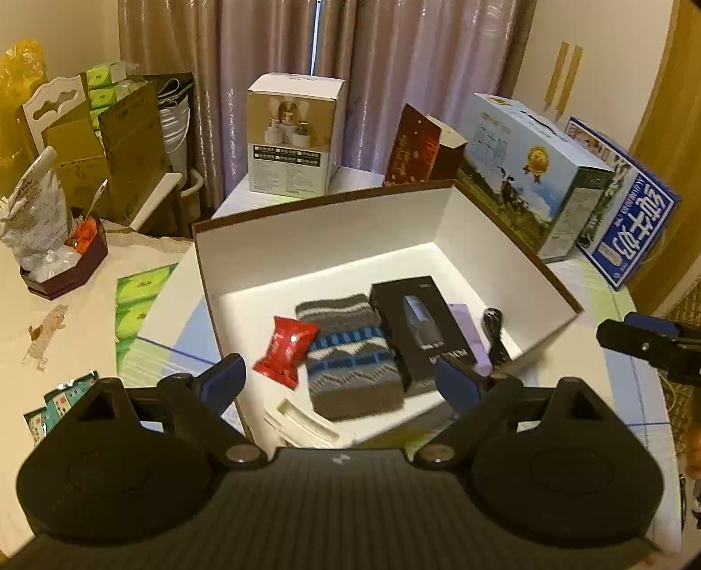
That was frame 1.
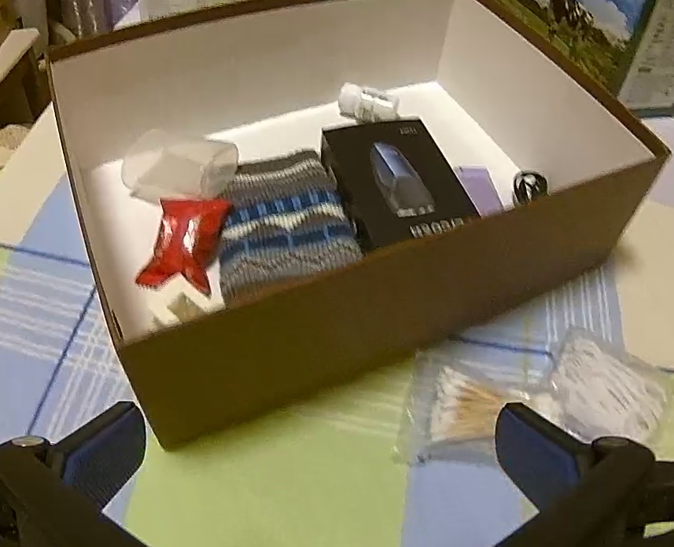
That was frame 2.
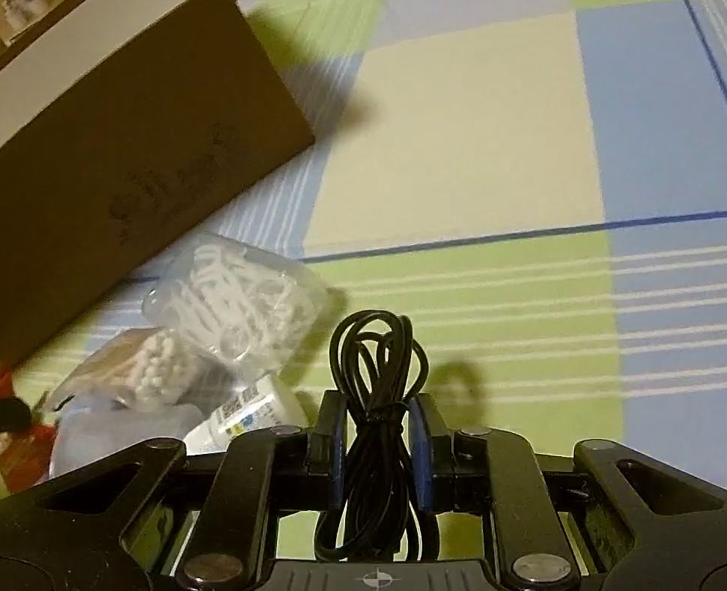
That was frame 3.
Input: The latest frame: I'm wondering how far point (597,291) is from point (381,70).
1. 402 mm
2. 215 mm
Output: 2
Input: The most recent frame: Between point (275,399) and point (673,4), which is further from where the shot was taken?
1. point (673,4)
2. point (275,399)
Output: 1
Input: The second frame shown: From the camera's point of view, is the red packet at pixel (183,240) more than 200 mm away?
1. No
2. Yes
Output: 2
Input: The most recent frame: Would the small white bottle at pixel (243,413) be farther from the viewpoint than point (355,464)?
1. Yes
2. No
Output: 1
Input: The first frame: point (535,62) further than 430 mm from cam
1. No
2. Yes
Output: 2
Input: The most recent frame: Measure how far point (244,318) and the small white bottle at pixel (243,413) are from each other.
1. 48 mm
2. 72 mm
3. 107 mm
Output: 1
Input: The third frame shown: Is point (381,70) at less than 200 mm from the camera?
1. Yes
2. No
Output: 2
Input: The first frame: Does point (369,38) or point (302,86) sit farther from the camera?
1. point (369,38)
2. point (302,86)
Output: 1
